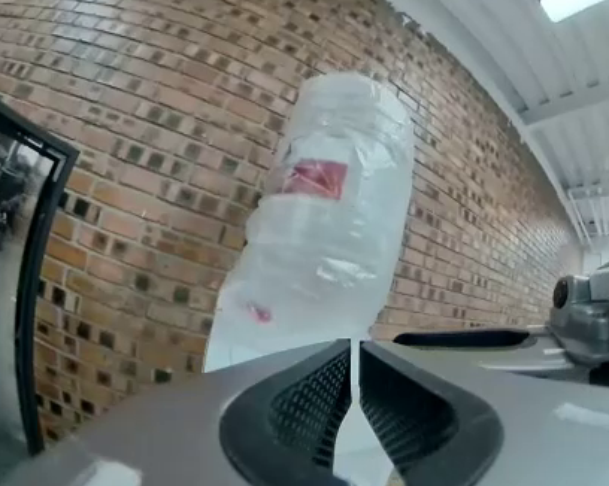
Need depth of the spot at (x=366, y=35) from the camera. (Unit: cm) Looks like 73.2cm.
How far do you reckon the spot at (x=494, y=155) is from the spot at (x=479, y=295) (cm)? I'd say 87.3cm.
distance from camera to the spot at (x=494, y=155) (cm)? 100.8cm from the camera.
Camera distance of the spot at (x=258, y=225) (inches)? The spot at (x=258, y=225) sits about 12.1in away.
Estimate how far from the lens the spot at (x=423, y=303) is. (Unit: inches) Looks like 30.9in.
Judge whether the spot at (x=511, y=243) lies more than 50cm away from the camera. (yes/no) Yes.
